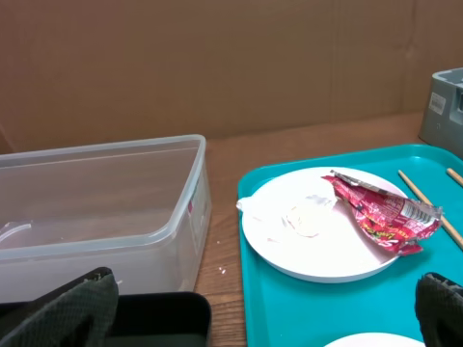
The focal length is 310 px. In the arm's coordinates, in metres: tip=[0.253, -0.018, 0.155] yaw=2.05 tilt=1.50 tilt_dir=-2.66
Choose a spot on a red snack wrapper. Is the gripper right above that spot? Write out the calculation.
Red snack wrapper: at (382, 209)
Spot straight below the gripper: below the image
Error right in the image ≈ 0.108 m
Error up in the image ≈ 0.194 m
Image right, in the arm's axes = (cos(yaw), sin(yaw)) = (cos(2.05), sin(2.05)) = (-0.461, 0.887)
Image up, in the arm's axes = (-sin(yaw), cos(yaw)) = (-0.887, -0.461)
Move = error right × image right + error up × image up = 0.108 × (-0.461, 0.887) + 0.194 × (-0.887, -0.461) = (-0.222, 0.006) m
New position = tip + move = (0.253, -0.018) + (-0.222, 0.006) = (0.031, -0.012) m
Length of the move = √((-0.222)² + 0.006²) = 0.222 m
Lined up (within 0.02 m)? 0.222 ≥ 0.02, so no
